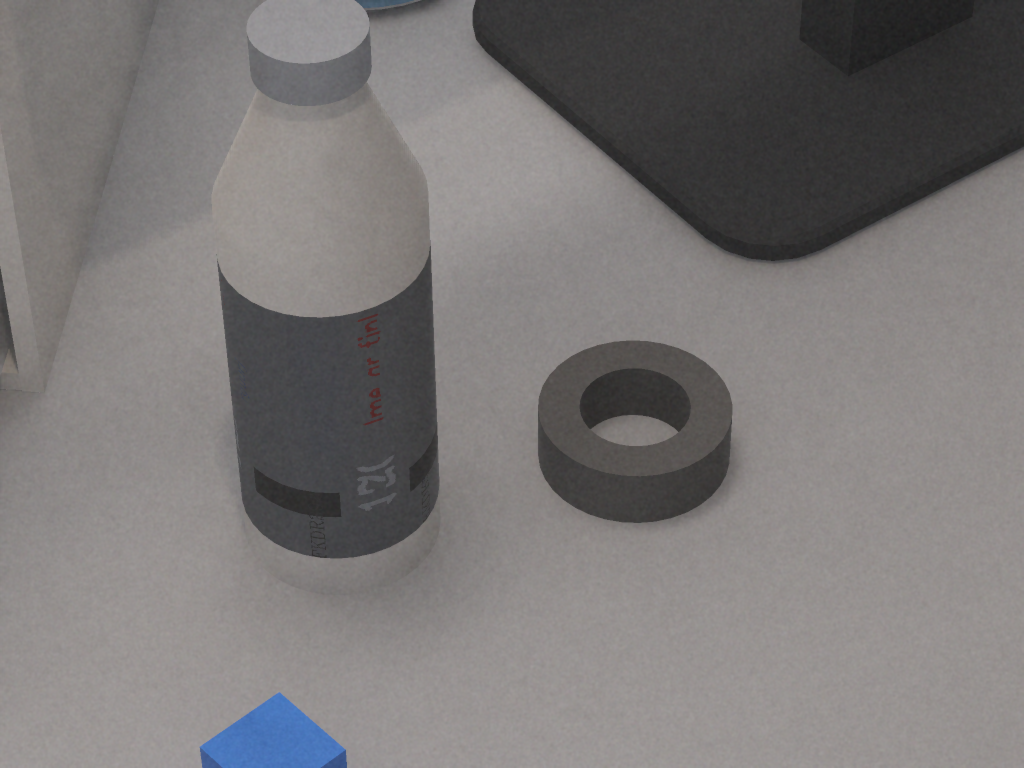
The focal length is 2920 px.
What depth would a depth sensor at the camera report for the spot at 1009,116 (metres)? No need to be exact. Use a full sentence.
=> From where the picture was taken, the spot at 1009,116 is about 0.95 m away.
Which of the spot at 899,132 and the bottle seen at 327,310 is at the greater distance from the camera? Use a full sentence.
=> Comparing the bottle seen at 327,310 and the spot at 899,132, the more distant object is the spot at 899,132.
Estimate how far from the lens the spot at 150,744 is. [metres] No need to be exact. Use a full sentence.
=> Seen from the camera, the spot at 150,744 lies at a depth of 0.77 m.
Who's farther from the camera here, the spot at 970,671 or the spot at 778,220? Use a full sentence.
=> Between the spot at 970,671 and the spot at 778,220, the greater distance from the camera belongs to the spot at 778,220.
